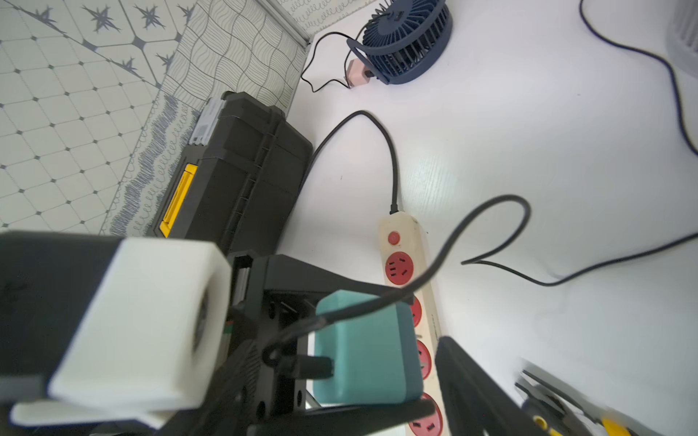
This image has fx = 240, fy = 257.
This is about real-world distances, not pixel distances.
So how far is the spot at pixel (x=122, y=183) from the spot at pixel (x=418, y=53)?
Approximately 623 mm.

So how far is the spot at pixel (x=263, y=293) from the spot at pixel (x=264, y=173)?
Approximately 367 mm.

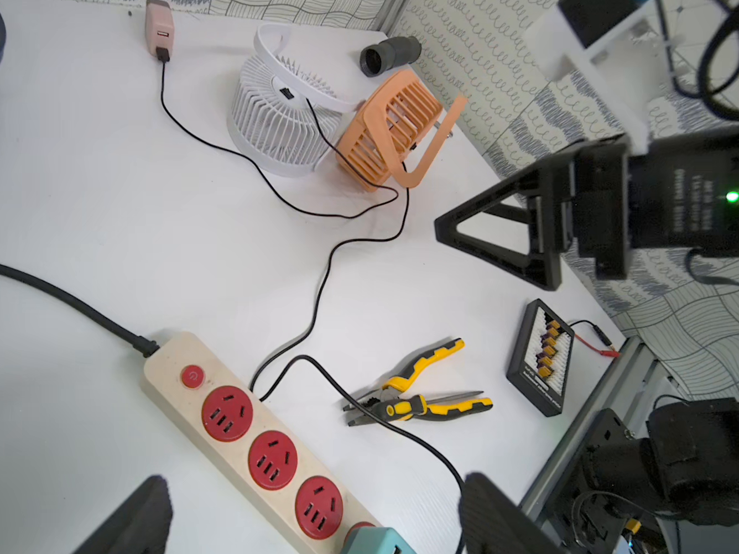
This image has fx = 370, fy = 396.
So how far is the spot at pixel (x=89, y=53) from the spot at pixel (x=658, y=401)?
Approximately 874 mm.

So how far is the spot at pixel (x=591, y=18) from the spot at pixel (x=209, y=233)?
Approximately 322 mm.

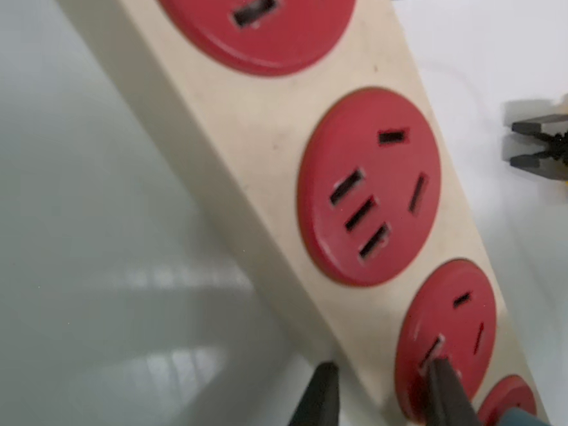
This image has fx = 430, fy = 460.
So how far is the spot at pixel (x=139, y=255) from the spot at pixel (x=339, y=55)?
Approximately 53 mm.

So how far is the spot at pixel (x=242, y=179) from the spot at pixel (x=223, y=62)?
Approximately 17 mm.

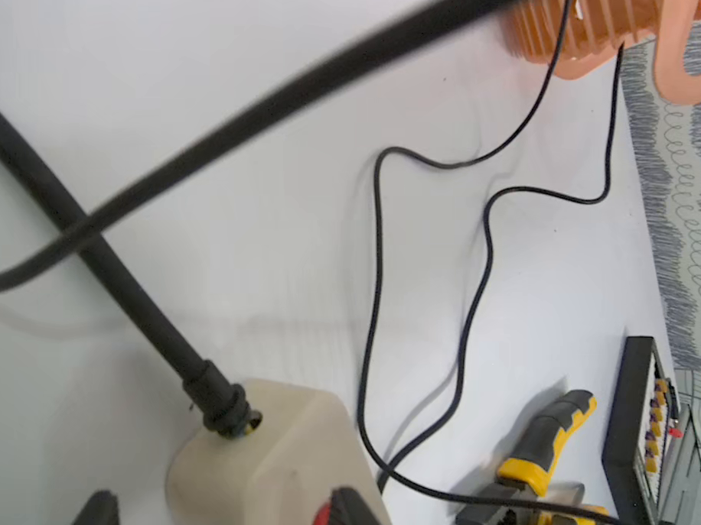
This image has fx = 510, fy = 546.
So how far is the spot at pixel (x=118, y=388) from the spot at pixel (x=241, y=452)?
Approximately 33 mm.

So how far is the spot at pixel (x=556, y=120) from the spot at pixel (x=471, y=241)?
Approximately 196 mm.

